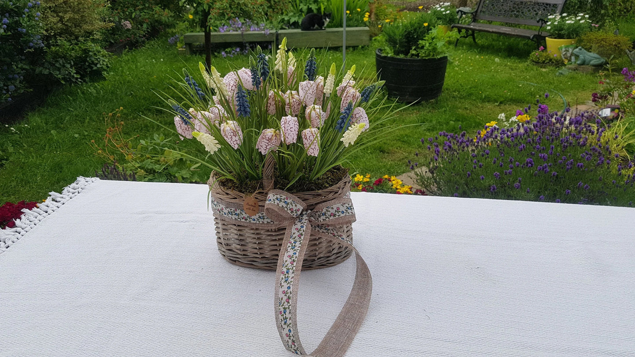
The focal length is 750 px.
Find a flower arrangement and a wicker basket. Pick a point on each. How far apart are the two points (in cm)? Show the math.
Flower arrangement: pixel (279, 120), depth ≈ 125.3 cm
Wicker basket: pixel (271, 240), depth ≈ 127.2 cm
Offset across the image ≈ 20.3 cm
Depth offset = 127.2 - 125.3 = 1.9 cm
Distance = √(offset across the image² + depth offset²) = √(20.3² + 1.9²) = 20.4 cm
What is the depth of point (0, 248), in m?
1.330
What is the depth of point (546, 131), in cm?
184.3
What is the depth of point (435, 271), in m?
1.285
